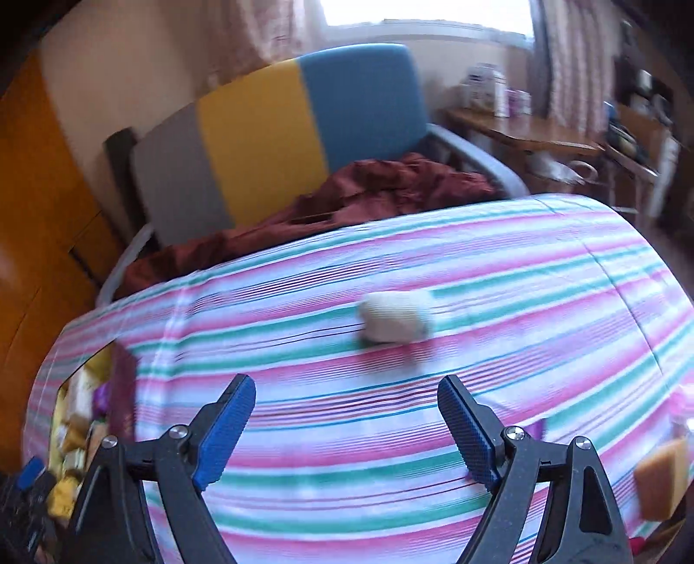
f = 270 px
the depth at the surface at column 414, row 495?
The surface at column 414, row 495 sits 166 millimeters from the camera.

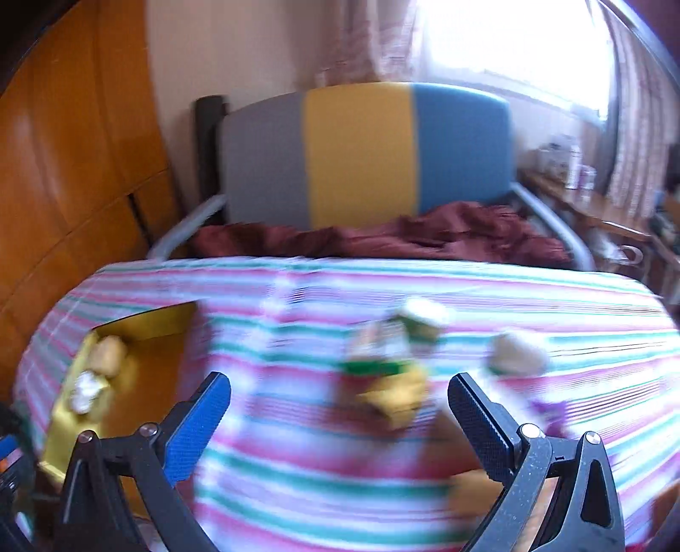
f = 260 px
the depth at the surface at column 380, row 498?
The surface at column 380, row 498 sits 170 millimeters from the camera.

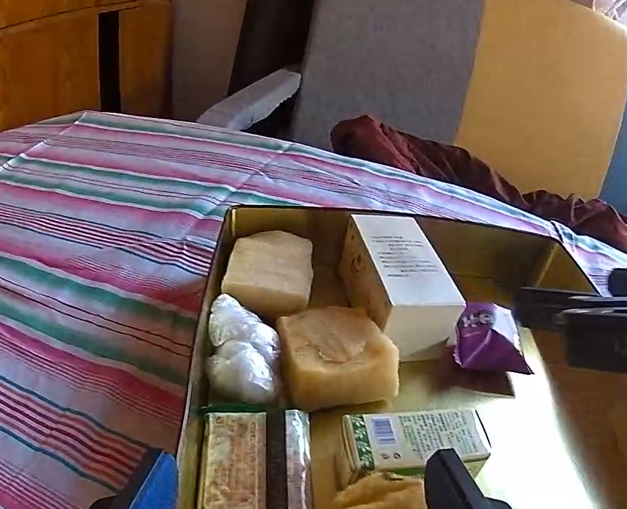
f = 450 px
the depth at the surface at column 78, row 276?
The surface at column 78, row 276 sits 316 millimeters from the camera.

